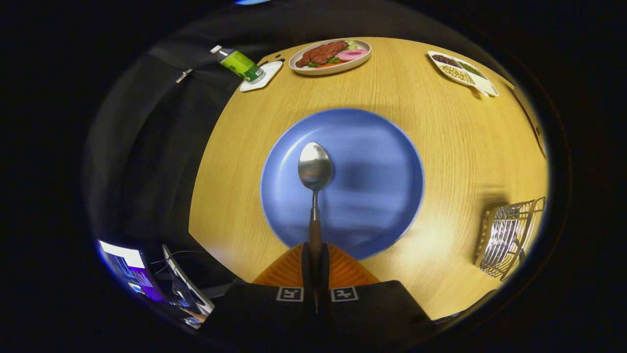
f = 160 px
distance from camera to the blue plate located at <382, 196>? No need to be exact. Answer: Around 17 cm.
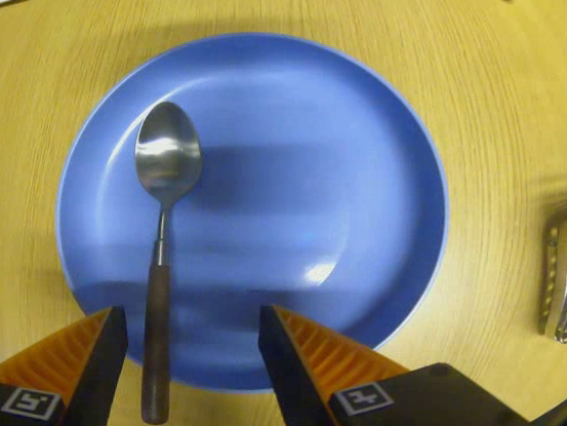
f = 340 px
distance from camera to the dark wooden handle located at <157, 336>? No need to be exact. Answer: Around 14 cm.
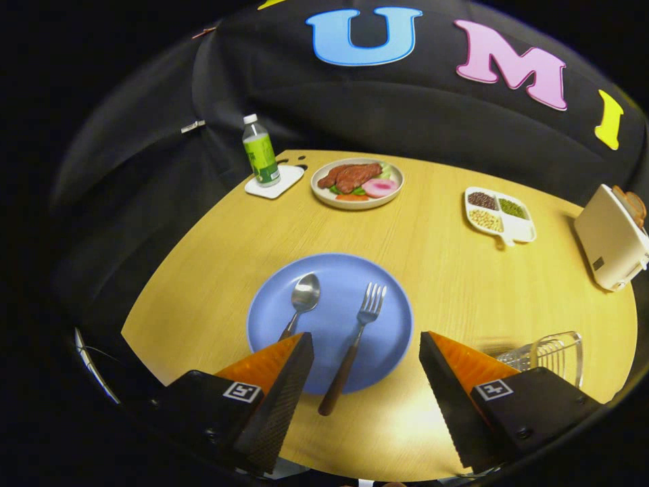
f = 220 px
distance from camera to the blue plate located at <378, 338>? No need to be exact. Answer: Around 23 cm.
